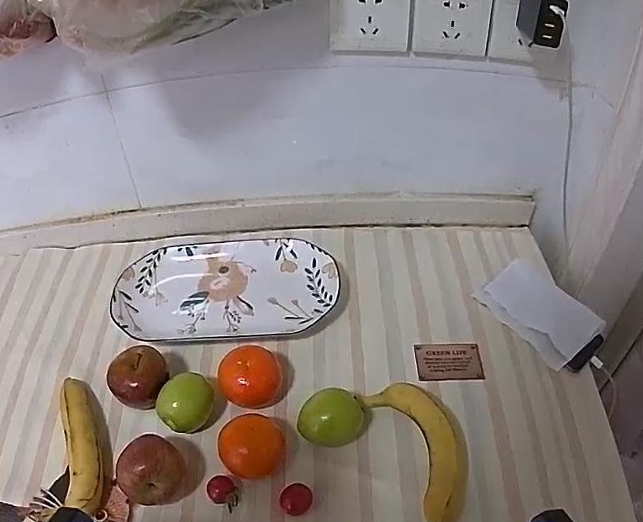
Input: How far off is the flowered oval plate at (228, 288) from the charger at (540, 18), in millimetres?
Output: about 477 millimeters
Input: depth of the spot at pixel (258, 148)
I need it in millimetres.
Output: about 648 millimeters
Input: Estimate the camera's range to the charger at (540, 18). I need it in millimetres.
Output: about 464 millimeters
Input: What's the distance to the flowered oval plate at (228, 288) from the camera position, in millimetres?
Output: about 631 millimeters
